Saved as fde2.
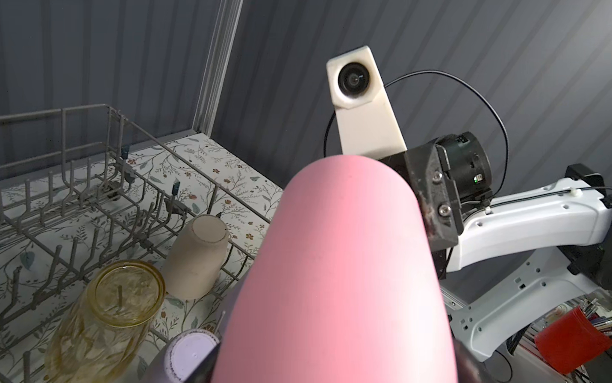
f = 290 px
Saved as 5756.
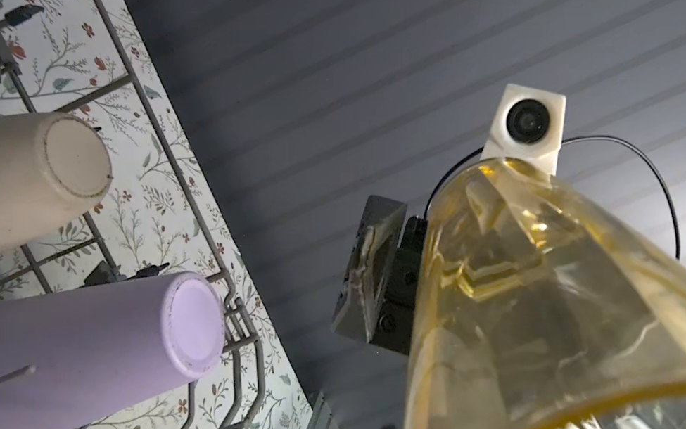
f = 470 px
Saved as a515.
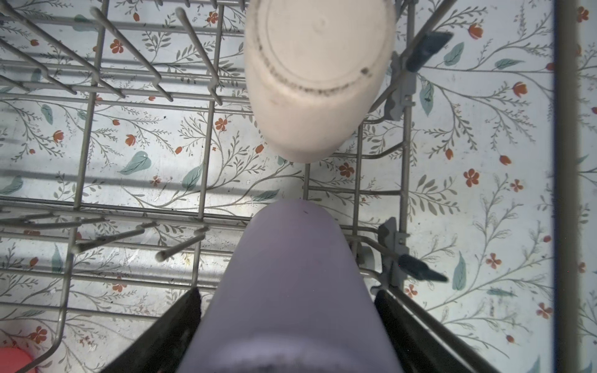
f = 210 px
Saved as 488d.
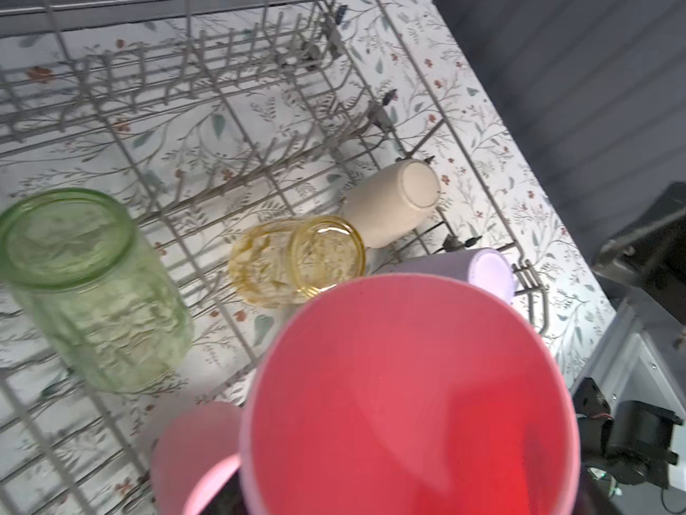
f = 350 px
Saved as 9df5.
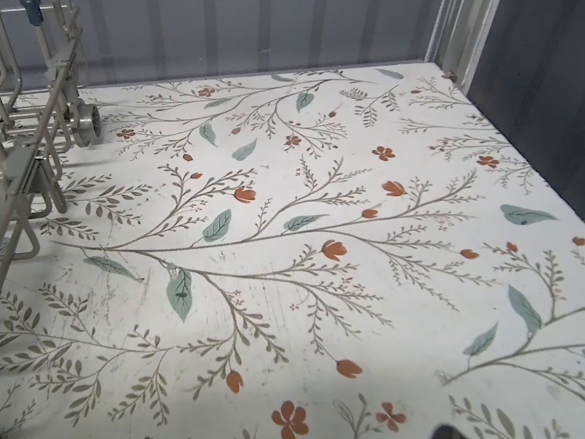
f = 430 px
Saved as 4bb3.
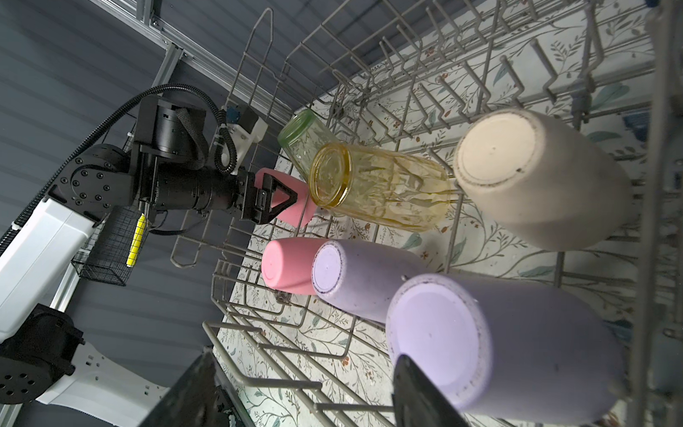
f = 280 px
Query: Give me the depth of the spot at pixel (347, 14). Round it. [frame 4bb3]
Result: About 22 inches.
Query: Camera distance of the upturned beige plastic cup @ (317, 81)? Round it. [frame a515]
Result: About 3 inches.
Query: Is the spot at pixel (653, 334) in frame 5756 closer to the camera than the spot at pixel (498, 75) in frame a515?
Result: Yes.
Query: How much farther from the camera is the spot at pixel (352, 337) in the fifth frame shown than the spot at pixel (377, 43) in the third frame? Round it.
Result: 7 inches.
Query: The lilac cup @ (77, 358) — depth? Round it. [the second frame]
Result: About 12 inches.
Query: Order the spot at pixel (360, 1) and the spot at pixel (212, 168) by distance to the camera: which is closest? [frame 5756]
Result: The spot at pixel (360, 1).
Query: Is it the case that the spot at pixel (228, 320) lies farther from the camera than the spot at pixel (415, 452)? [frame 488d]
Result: Yes.
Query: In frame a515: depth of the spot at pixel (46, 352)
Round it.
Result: About 7 inches.
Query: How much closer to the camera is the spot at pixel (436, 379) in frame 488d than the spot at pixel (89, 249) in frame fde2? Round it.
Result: 14 inches.
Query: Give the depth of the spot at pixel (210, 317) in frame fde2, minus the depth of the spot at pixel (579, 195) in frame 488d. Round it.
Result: -6 inches.
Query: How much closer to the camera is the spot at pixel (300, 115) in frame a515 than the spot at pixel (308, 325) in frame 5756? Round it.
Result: 28 inches.
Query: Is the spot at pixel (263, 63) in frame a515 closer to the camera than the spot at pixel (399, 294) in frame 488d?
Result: Yes.
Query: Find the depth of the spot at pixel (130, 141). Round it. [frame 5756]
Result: About 23 inches.
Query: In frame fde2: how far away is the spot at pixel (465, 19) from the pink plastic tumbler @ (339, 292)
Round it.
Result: About 26 inches.
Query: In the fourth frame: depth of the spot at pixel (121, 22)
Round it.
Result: About 18 inches.
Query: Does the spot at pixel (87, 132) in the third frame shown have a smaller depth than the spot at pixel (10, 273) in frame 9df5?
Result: Yes.
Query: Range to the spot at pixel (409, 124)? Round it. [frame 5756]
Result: About 27 inches.
